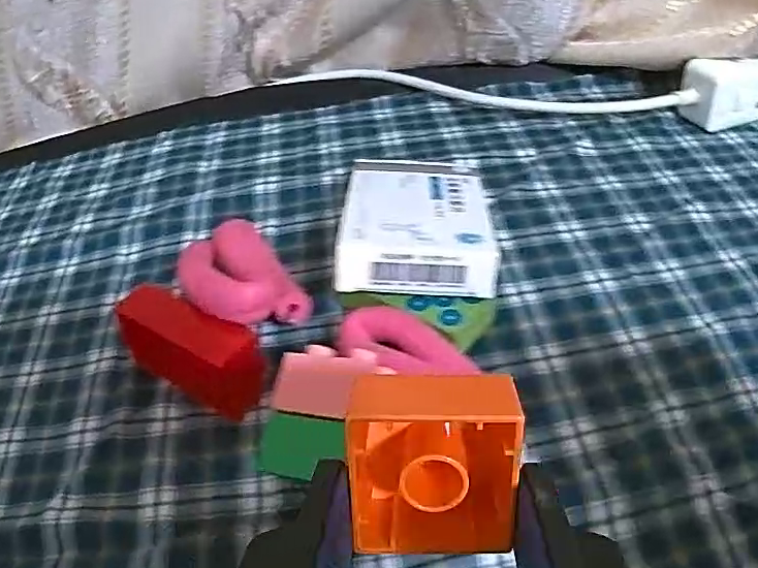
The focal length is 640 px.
### Suppose someone stood far beyond both objects, looking straight back toward the camera. Which would be farther from them, the orange plastic building block @ x=435, y=449 or the barcode?
the orange plastic building block

### If this image were shown on a transparent display and viewed from its back, is the red plastic brick @ x=211, y=355 to the left or right of the barcode?
right

### Looking from the camera, where would a wedge on the barcode stop it from drifting sideways into the red plastic brick @ x=211, y=355, right or left?
left

### A person stands across from the camera looking straight at it. To that person, is the orange plastic building block @ x=435, y=449 on the right or left side of the green block @ x=297, y=440?
left

### If the orange plastic building block @ x=435, y=449 were moved to exactly where the barcode is, would it look smaller in the photo?
yes

